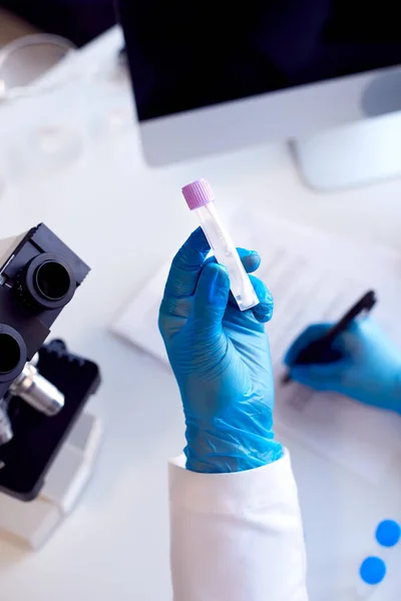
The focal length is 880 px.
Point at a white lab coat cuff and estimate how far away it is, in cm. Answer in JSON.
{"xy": [232, 487], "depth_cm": 68.5}
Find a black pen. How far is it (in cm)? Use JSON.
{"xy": [331, 335], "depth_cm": 81.4}
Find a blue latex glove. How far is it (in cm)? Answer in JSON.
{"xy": [220, 362], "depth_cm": 68.3}
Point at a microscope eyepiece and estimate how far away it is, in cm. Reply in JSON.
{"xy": [46, 282], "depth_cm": 59.7}
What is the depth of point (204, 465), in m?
0.697
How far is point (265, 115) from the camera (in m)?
0.883
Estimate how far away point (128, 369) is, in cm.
85.6
